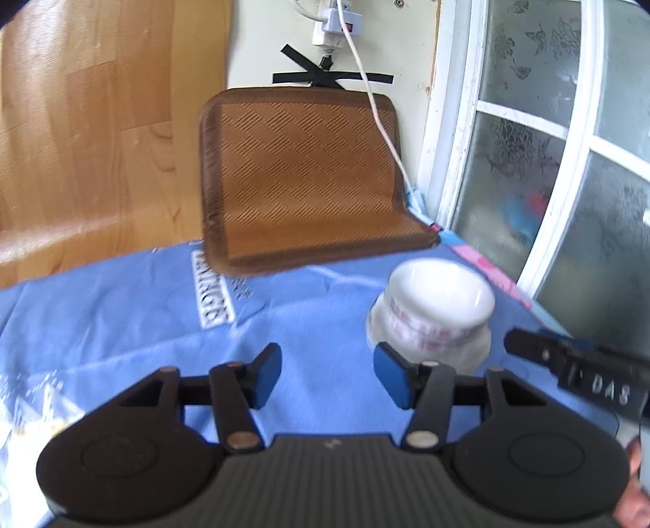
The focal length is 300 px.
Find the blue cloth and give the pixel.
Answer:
(122, 325)

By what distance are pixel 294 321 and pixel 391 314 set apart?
101 millimetres

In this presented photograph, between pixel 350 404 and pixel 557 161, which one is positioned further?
pixel 557 161

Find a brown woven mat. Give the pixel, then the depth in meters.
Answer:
[301,179], 0.493 meters

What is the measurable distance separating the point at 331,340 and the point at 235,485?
0.23 m

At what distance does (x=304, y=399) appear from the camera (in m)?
0.23

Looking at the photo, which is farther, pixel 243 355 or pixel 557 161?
pixel 557 161

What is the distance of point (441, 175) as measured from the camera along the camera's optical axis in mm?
615

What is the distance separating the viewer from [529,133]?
408 millimetres

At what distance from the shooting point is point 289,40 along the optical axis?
374 millimetres

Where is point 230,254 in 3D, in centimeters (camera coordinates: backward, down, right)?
(-38.8, -3.3, -13.6)

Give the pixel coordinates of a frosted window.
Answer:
[528, 163]

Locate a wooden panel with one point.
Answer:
(81, 142)

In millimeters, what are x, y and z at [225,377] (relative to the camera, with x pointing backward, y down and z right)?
(-88, 31, -34)

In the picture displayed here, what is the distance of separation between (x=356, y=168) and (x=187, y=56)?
0.35 m

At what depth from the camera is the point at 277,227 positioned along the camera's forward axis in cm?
46.0

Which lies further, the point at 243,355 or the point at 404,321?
the point at 243,355

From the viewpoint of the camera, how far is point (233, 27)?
12.80 inches

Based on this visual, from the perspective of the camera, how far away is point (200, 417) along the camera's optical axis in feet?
0.65

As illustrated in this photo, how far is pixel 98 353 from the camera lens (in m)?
0.23

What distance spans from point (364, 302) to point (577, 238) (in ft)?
1.18
